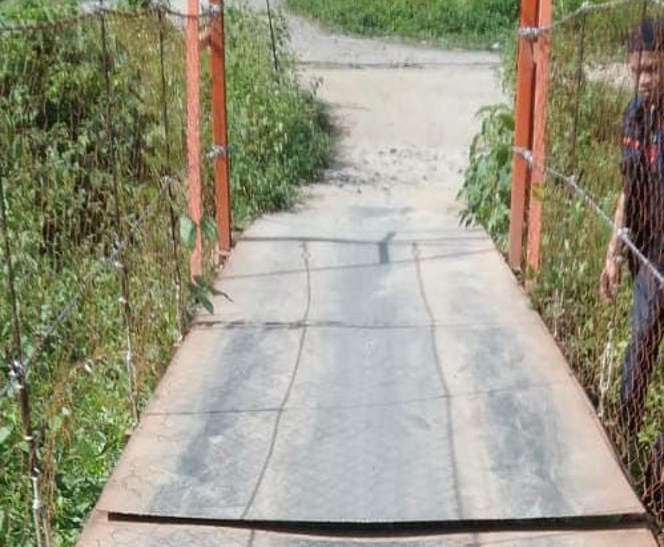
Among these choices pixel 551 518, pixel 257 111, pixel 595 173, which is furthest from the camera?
pixel 257 111

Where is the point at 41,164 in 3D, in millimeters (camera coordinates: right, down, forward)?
(-1328, -500, 4875)

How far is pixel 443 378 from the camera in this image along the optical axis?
3.78 metres

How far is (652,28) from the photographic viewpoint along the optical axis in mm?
3231

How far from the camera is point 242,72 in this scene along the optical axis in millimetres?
7608

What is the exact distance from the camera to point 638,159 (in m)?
3.49

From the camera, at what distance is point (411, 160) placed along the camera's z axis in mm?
8151

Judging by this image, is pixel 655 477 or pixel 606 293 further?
pixel 606 293

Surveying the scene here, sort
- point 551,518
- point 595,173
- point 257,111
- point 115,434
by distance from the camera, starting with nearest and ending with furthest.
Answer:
point 551,518 < point 115,434 < point 595,173 < point 257,111

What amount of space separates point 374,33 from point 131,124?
27.7ft

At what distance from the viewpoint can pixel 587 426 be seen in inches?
131

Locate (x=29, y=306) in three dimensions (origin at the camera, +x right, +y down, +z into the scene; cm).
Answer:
(-119, 13, 419)

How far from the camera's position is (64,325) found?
4237 mm

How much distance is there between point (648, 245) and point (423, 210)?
10.0 feet

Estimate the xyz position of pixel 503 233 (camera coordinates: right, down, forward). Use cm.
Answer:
(92, -21, 566)

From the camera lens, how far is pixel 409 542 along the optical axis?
2843 mm

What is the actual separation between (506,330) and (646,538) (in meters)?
1.51

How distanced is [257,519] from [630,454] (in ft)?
4.42

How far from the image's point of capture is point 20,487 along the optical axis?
133 inches

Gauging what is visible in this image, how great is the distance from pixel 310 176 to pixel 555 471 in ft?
15.3

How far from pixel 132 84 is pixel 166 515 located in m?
2.69

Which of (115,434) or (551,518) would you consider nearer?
(551,518)

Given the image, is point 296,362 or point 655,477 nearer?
point 655,477
